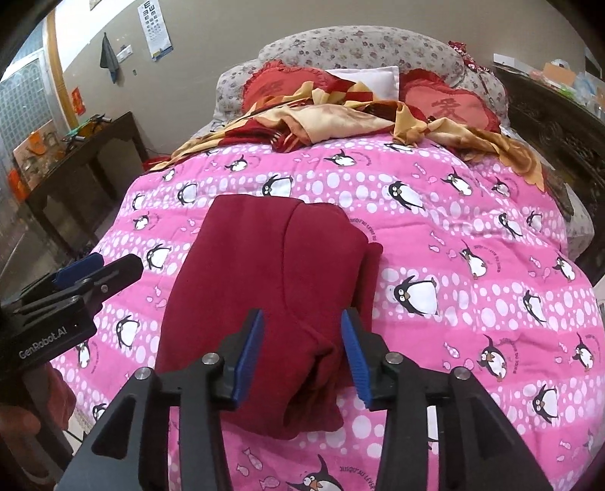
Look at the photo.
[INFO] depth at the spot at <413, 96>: 67 centimeters.
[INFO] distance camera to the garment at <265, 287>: 21 centimeters.
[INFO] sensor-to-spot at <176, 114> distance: 126 centimeters.
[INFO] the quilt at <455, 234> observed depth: 28 centimeters.
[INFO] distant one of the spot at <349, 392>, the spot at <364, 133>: The spot at <364, 133>.
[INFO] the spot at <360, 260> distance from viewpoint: 21 centimeters.
